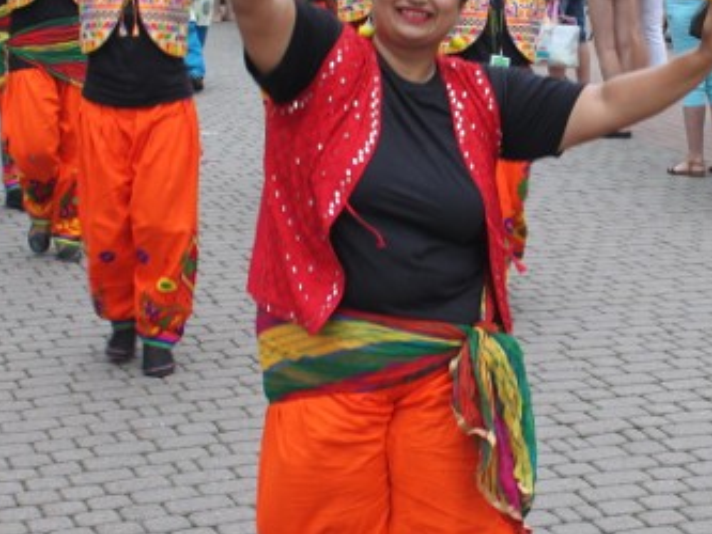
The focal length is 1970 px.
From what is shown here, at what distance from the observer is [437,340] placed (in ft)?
13.7

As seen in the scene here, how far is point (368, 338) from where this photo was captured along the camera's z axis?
416 cm

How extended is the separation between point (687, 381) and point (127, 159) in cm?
231

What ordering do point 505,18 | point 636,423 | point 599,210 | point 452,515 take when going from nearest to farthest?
point 452,515 < point 636,423 < point 505,18 < point 599,210

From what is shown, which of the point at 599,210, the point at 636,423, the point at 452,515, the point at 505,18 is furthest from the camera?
the point at 599,210

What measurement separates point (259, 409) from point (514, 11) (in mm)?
2540

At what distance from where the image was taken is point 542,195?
38.6ft

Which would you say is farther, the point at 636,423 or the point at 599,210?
the point at 599,210

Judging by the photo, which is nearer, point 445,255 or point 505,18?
point 445,255

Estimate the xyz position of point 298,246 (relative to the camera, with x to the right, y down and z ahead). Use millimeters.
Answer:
(-121, -44, 4219)

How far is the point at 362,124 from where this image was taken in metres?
4.15

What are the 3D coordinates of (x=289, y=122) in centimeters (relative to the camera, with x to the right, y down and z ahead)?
(-14, -30, 418)

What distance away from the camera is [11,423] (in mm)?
7207

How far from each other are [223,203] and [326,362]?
7478 mm

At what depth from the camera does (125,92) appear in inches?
301

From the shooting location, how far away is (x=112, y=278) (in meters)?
7.79

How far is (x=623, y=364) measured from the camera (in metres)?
7.75

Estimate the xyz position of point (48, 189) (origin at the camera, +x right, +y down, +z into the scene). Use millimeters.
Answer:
(-1514, -390, 9955)

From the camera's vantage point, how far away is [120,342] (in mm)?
8019

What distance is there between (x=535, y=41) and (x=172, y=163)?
2.04 metres

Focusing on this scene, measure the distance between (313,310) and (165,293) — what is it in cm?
357

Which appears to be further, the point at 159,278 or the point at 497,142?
the point at 159,278

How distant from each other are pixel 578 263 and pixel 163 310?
2.75 m
